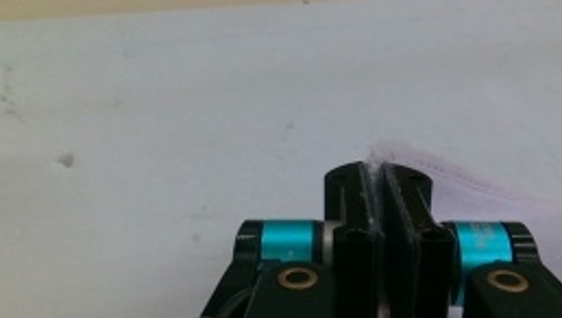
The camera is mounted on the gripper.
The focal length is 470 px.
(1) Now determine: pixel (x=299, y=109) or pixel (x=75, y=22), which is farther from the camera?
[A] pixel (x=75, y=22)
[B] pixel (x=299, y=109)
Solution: [A]
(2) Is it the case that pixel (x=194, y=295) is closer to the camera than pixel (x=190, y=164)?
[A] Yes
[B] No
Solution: [A]
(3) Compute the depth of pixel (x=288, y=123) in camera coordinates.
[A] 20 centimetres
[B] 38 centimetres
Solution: [A]
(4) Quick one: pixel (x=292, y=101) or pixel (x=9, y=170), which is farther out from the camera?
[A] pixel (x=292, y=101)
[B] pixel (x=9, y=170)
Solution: [A]
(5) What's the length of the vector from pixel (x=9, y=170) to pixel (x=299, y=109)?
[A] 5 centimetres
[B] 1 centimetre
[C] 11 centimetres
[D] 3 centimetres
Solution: [C]
